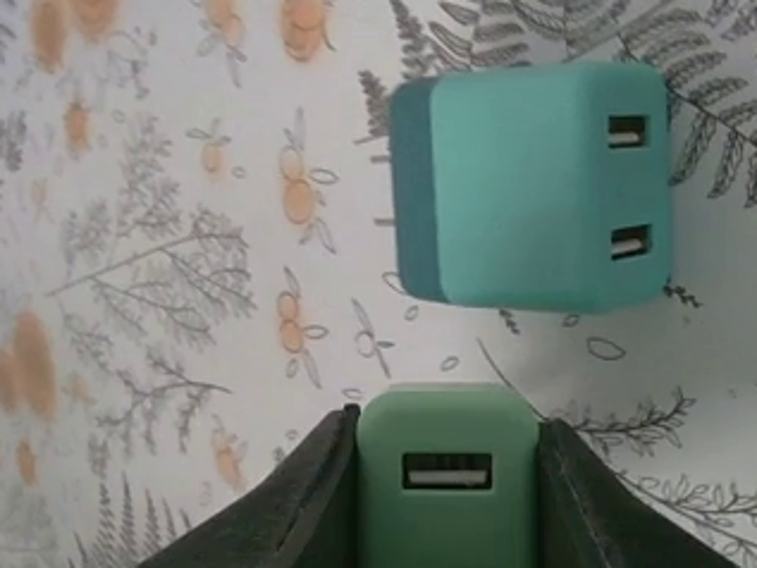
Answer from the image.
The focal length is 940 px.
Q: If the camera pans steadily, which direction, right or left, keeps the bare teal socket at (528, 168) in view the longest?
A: right
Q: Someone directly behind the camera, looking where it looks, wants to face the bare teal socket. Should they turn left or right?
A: right
